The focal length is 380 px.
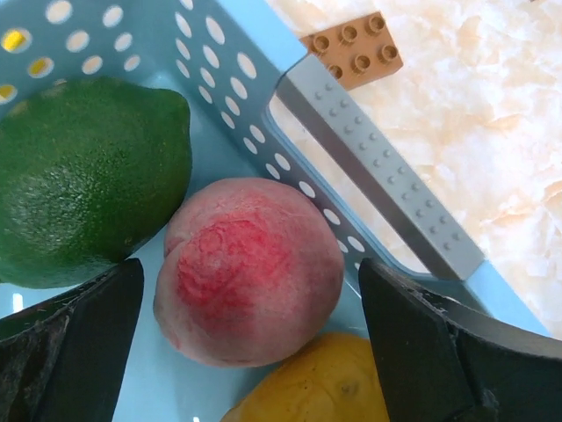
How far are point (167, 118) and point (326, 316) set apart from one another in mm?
89

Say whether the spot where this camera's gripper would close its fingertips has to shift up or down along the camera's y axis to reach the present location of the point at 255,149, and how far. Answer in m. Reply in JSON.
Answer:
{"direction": "up", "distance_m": 0.047}

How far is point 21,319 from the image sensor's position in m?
0.082

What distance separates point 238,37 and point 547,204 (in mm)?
206

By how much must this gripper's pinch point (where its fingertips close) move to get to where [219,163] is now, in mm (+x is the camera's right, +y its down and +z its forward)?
(-18, -44, 33)

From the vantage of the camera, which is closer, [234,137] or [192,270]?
[192,270]

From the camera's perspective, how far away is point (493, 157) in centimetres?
21.9

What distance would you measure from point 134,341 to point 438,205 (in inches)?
5.45

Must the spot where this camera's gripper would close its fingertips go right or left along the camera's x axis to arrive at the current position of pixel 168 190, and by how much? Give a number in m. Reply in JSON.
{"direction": "left", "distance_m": 0.028}

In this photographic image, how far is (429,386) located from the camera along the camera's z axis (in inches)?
3.54

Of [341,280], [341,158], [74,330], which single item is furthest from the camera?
[341,280]

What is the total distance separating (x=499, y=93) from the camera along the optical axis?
224 millimetres

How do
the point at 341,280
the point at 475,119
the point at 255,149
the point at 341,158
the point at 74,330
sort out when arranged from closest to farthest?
1. the point at 74,330
2. the point at 341,158
3. the point at 341,280
4. the point at 255,149
5. the point at 475,119

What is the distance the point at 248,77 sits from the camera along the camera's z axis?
0.403 feet

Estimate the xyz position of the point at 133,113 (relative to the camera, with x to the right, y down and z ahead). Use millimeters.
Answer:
(-50, -32, 124)

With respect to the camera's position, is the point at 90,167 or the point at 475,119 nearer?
the point at 90,167

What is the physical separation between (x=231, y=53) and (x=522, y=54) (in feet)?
0.645

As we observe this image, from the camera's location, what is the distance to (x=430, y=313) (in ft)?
0.302

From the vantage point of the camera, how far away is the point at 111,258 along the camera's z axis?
0.131 meters

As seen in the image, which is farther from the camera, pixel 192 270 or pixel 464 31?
pixel 464 31

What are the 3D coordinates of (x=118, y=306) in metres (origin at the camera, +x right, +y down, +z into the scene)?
(-0.052, 0.030, 0.117)

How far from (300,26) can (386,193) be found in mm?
132

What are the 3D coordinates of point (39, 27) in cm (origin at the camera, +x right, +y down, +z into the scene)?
(-7.5, -5.7, 11.3)

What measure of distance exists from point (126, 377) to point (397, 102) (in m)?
0.193

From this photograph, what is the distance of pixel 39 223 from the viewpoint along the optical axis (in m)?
0.114

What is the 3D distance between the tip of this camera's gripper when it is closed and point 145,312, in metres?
0.060

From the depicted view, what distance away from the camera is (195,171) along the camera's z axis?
17.8 centimetres
